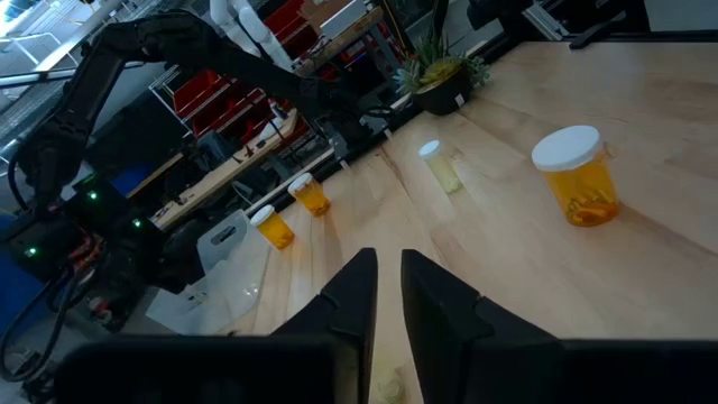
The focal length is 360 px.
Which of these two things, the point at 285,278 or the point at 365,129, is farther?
the point at 365,129

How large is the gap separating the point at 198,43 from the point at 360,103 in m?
0.313

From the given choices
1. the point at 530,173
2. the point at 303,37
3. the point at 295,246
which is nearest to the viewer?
the point at 530,173

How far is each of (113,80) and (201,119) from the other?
11.002 ft

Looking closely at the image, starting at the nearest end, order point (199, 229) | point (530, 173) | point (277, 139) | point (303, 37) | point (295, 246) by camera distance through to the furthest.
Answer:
point (530, 173) → point (199, 229) → point (295, 246) → point (277, 139) → point (303, 37)

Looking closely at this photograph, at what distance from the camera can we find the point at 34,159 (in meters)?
0.407

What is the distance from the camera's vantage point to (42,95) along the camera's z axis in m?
4.005

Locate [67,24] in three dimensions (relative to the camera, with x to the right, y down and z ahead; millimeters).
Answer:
(-3239, -2005, 3959)

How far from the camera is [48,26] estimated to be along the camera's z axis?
3906mm

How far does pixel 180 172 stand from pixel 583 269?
367.4 cm

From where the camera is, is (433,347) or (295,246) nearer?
(433,347)

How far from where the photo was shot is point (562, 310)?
23.9 cm

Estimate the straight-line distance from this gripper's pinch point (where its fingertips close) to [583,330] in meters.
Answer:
0.178

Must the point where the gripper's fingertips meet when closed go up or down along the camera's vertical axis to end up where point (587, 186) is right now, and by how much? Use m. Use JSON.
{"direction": "up", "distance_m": 0.033}

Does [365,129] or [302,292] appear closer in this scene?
[302,292]

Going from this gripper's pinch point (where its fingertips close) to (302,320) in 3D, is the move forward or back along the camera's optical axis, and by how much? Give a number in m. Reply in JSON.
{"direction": "back", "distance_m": 0.045}

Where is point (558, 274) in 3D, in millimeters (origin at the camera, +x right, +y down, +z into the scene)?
(142, 50, 262)

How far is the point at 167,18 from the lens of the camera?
0.512 meters

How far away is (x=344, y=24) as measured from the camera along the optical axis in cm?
205.8

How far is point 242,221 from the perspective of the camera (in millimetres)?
648

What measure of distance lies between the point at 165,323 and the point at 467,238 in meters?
0.423

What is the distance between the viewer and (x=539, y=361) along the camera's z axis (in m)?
0.040

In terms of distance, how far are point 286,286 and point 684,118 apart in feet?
1.520

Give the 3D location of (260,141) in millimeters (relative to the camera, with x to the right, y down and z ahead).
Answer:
(-661, -419, 2372)

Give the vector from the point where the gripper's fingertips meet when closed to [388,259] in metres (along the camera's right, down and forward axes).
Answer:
(0.019, 0.040, 0.291)

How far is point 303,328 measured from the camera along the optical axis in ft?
0.201

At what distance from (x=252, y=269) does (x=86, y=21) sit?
5.007 m
